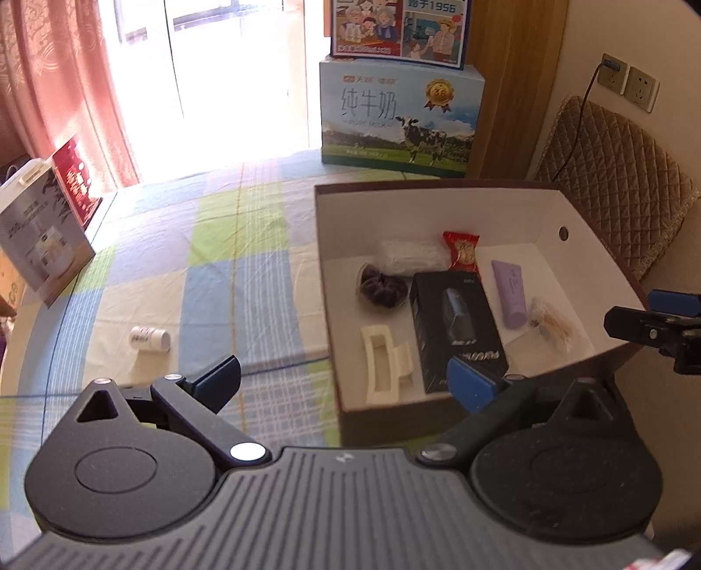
Which direction of camera yaw, right or left, would bring the small white bottle at (150, 339) closer to the middle of the image?
left

After an up-down flip of the picture, where would the dark scrunchie at (381, 287) sit relative to the lilac tube at (510, 291): right or left?
left

Would pushing the small white bottle at (150, 339) away from the red snack packet at (460, 248) send it rightward in this image?
no

Asked which side of the lilac tube at (510, 291) the dark scrunchie at (381, 287) is on, which answer would be a lie, right or left?
right

Would the centre of the photo get closer to the open box at (569, 245) if the open box at (569, 245) were nudged slightly leftward?
yes

Which side edge of the image, left or right, would the open box at (569, 245) reach if pushed sideways along the longest route out?
left

